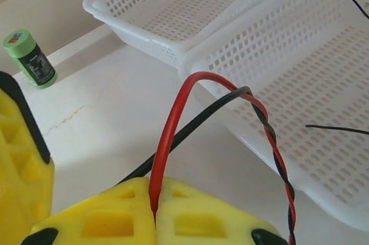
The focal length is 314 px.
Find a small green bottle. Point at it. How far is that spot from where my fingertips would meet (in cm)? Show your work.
Where the fingertips would meet: at (154, 194), depth ≈ 9.4 cm
Small green bottle: at (30, 59), depth ≈ 53.8 cm
Forward = object depth - fingertip depth = 53.8 - 9.4 = 44.4 cm
Right of the fingertips ≈ -20.8 cm
Down from the fingertips ≈ -7.5 cm
Distance = sqrt(forward^2 + right^2 + down^2) = sqrt(44.4^2 + (-20.8)^2 + (-7.5)^2) = 49.6 cm
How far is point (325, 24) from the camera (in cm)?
48.0
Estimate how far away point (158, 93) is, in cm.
50.3
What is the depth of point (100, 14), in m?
0.510
